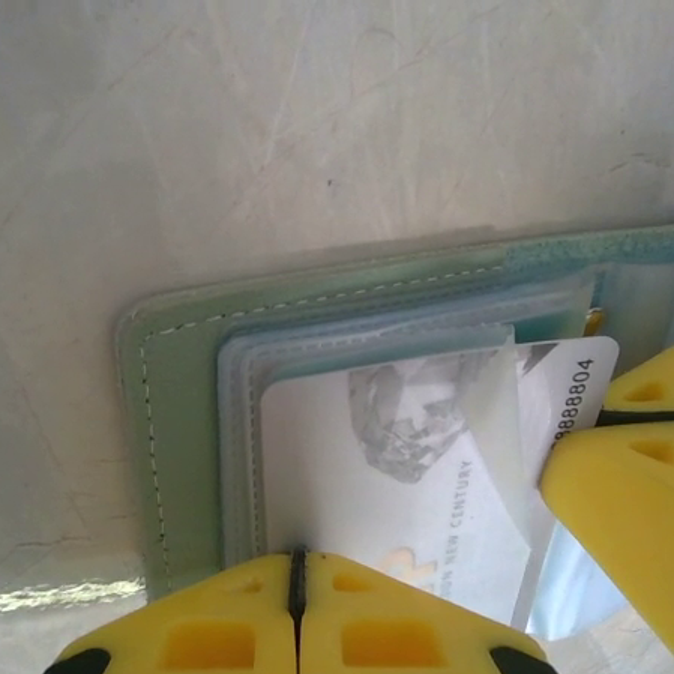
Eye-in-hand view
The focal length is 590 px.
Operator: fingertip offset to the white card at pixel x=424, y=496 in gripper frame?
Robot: 2.1 centimetres to the right, then 1.1 centimetres up, then 0.9 centimetres forward
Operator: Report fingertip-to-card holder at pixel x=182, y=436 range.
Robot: 3.2 centimetres
